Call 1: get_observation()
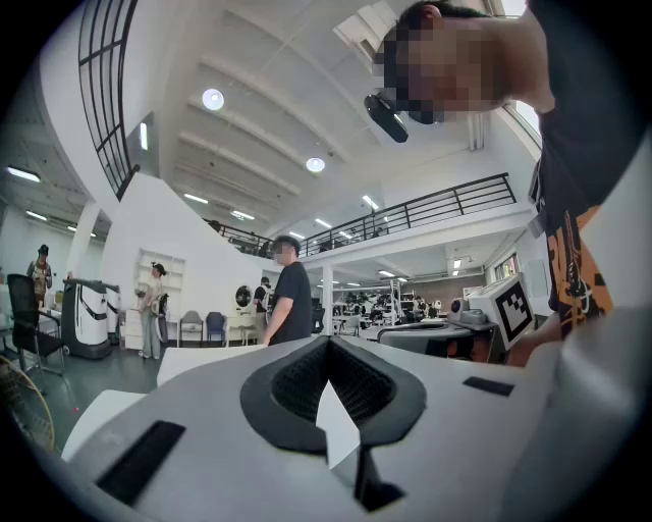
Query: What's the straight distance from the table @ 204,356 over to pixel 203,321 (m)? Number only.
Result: 3.58
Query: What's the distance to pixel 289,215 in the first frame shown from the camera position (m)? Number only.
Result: 6.28
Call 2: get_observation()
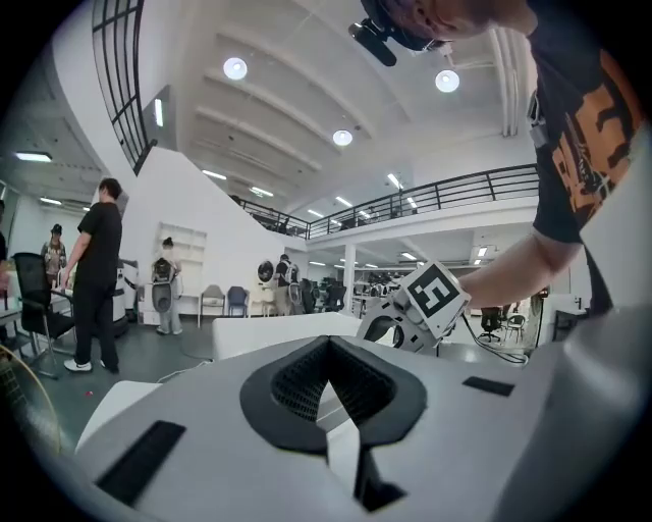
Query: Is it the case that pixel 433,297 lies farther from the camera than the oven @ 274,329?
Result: No
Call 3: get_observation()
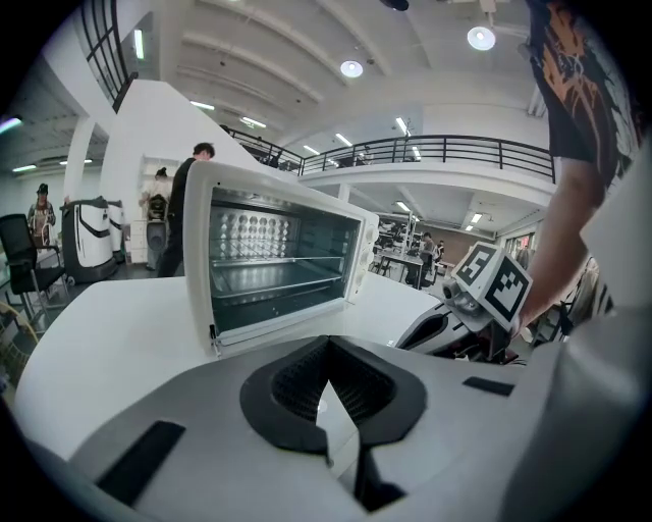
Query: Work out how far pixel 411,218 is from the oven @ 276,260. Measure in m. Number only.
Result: 3.82
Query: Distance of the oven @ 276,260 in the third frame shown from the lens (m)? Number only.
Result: 0.50
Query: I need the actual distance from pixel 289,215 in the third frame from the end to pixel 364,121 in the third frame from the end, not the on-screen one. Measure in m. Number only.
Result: 4.37
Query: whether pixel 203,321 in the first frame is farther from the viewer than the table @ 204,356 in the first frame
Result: Yes
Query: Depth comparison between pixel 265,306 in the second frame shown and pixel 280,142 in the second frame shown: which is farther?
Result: pixel 280,142 in the second frame shown
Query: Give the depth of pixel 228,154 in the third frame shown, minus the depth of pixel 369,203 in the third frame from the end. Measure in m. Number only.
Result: -2.12
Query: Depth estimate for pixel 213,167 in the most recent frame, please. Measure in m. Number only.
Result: 0.14
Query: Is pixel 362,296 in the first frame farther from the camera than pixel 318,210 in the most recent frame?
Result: Yes
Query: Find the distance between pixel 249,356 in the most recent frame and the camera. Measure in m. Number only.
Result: 0.07
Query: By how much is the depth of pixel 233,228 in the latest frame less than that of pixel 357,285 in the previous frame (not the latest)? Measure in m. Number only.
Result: 4.55
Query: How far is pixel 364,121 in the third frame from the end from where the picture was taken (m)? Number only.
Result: 3.28
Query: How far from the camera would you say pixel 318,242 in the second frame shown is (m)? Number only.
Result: 6.09
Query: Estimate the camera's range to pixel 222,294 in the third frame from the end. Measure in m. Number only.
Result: 3.37
